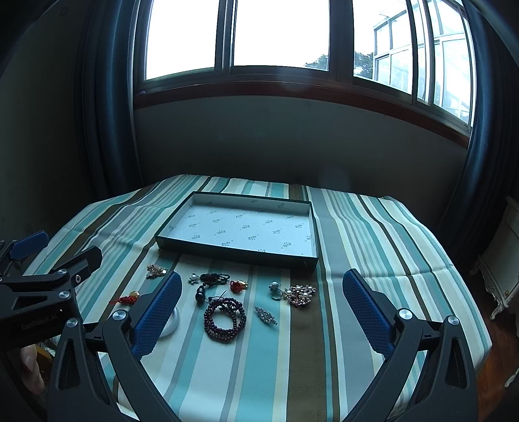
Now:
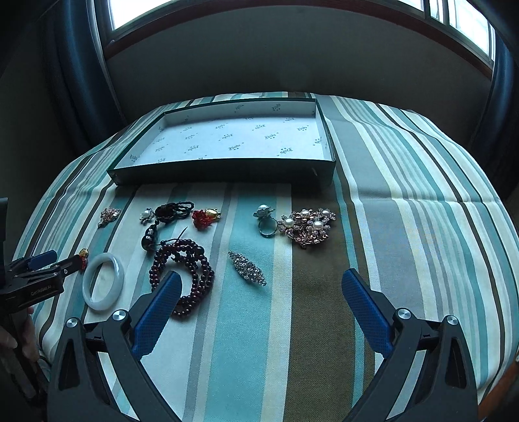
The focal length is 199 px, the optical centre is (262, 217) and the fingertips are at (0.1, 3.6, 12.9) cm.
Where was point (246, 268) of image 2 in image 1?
[265, 316]
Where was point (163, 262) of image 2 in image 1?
[213, 310]
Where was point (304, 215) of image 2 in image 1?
[297, 289]
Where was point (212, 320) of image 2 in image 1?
[245, 343]
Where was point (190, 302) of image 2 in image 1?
[233, 332]
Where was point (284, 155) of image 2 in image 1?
[286, 249]
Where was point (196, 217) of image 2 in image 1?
[233, 285]
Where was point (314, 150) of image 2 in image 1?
[305, 245]
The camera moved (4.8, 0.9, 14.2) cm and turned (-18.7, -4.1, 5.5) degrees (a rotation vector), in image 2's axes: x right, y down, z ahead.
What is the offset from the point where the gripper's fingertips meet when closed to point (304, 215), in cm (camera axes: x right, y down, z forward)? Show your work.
In image 1: (297, 289)
Lens distortion: small
With the camera's turn undone = (297, 289) rotated by (18.7, 4.1, -5.5) degrees = (313, 218)
Shift in x = 313 − 304 = 9 px, too small to triangulate
Estimated depth ≈ 18.7 cm
Right of the camera = (x − centre x) × depth / focal length = (304 − 262) × 18.7 / 199 = 3.9 cm
Down from the camera = (y − centre y) × depth / focal length = (215 − 217) × 18.7 / 199 = -0.2 cm
From the fingertips = (right, down, depth) − fingertips = (3.9, -0.2, 18.7) − (0.1, 3.6, 12.9) = (3.8, -3.8, 5.8) cm
Between the fingers? no
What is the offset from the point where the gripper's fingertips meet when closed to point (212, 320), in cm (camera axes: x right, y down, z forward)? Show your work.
In image 1: (245, 343)
Lens distortion: too large to triangulate
Estimated depth ≈ 14.0 cm
Right of the camera ≈ -4.0 cm
Down from the camera ≈ 8.2 cm
From the fingertips = (right, down, depth) − fingertips = (-4.0, 8.2, 14.0) − (0.1, 3.6, 12.9) = (-4.1, 4.6, 1.1) cm
Between the fingers? no
